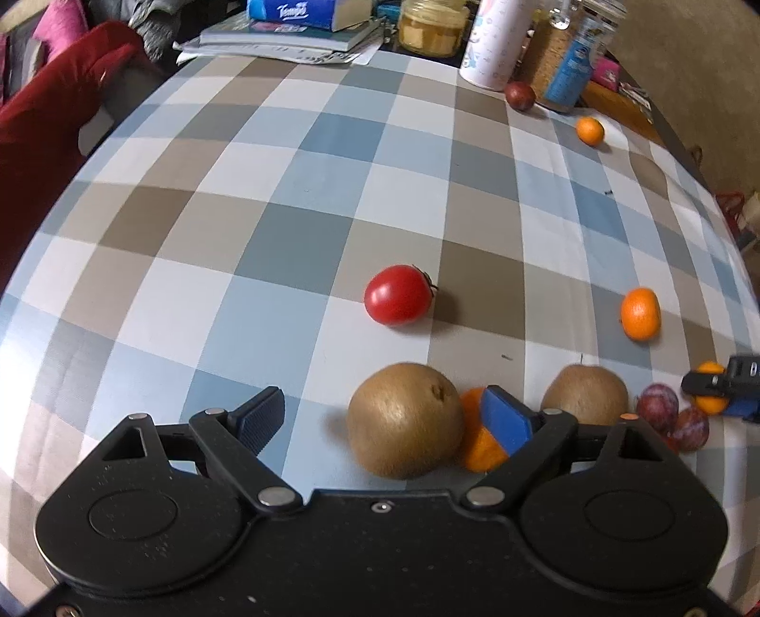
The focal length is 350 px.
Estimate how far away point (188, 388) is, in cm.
17.6
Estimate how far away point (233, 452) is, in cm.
7.4
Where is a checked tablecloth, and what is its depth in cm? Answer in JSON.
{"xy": [295, 200], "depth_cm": 24.5}
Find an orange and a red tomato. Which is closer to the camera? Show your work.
Orange: pixel (480, 446), depth ~ 15.6 cm
Red tomato: pixel (397, 294), depth ~ 18.9 cm
Comparison: 15.6 < 18.9
Answer: orange
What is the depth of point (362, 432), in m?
0.145
